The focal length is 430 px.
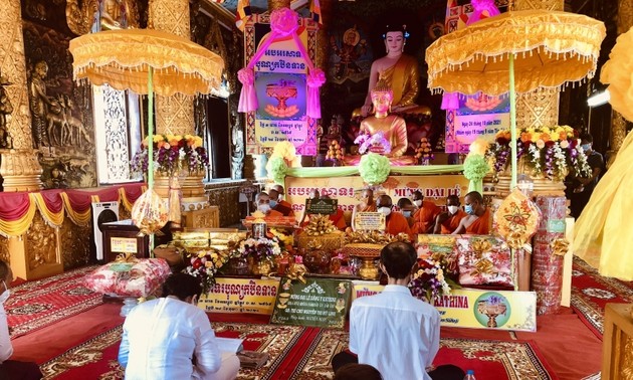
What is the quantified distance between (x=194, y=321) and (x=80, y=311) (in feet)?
11.7

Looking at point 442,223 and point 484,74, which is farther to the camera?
point 442,223

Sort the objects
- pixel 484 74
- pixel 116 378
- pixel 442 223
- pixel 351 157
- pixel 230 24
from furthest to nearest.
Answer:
pixel 230 24, pixel 351 157, pixel 442 223, pixel 484 74, pixel 116 378

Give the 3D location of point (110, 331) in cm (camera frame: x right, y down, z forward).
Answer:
(-202, 138, 422)

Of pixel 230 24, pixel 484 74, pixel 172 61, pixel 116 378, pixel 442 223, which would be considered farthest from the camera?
pixel 230 24

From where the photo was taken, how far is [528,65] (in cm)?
490

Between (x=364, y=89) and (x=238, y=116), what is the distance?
161 inches

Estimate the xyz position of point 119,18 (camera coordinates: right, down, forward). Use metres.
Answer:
(-4.13, -3.58, 9.01)

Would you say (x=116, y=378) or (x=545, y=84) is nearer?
(x=116, y=378)

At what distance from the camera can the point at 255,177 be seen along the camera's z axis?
48.1 feet

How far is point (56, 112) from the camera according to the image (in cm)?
757

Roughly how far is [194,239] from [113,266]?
38.0 inches

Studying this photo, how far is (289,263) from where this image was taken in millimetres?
4805

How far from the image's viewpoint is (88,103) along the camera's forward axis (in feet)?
27.4

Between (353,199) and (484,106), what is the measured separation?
3011 mm

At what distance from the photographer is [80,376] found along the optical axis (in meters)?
3.26

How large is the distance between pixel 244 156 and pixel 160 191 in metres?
7.60

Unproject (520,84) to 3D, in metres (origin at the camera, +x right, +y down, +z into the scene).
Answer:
(2.38, -1.22, 5.02)

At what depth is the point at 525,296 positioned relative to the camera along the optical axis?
412 cm

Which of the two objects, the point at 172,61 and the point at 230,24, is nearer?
the point at 172,61

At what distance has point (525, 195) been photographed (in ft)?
13.7

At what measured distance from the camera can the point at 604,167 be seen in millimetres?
8250

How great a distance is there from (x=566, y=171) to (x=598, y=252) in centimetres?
363
